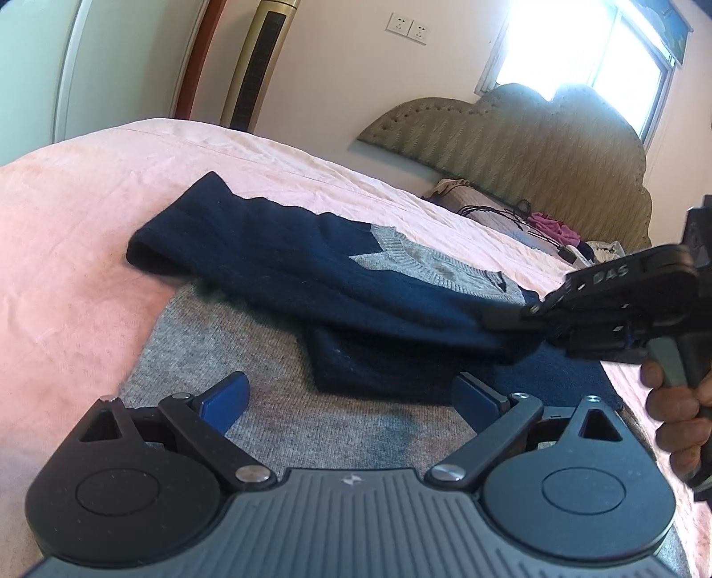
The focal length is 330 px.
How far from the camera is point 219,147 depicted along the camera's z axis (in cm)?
43.4

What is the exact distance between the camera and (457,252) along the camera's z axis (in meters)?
0.423

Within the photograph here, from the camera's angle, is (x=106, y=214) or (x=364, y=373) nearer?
(x=364, y=373)

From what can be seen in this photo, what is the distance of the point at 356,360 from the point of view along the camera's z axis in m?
0.170

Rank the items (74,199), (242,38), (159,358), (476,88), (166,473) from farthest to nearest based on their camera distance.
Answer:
(476,88), (242,38), (74,199), (159,358), (166,473)

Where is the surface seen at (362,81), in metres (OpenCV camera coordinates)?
(0.044, -0.830, 1.107)

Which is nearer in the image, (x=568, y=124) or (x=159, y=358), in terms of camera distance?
(x=159, y=358)

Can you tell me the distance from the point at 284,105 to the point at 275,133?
0.410ft

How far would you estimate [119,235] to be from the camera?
19.3 cm

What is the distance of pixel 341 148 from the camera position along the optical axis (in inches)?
49.83

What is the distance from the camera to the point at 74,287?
0.464 ft

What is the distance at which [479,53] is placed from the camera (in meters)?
1.045

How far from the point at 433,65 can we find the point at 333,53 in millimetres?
399

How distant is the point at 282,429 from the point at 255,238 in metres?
0.137

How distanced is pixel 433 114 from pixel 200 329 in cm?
131.3

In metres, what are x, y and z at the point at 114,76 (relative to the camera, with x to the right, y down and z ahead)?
(-0.652, -0.602, 0.589)

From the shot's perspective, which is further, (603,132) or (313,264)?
(603,132)

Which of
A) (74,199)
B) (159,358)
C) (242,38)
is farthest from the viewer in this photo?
(242,38)

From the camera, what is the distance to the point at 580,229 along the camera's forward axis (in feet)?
4.717

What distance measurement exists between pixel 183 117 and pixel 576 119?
5.720 feet

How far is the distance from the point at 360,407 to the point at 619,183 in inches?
75.68

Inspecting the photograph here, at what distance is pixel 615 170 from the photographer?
123.8 centimetres

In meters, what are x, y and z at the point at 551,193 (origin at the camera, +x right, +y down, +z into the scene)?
(0.954, -0.485, 1.335)
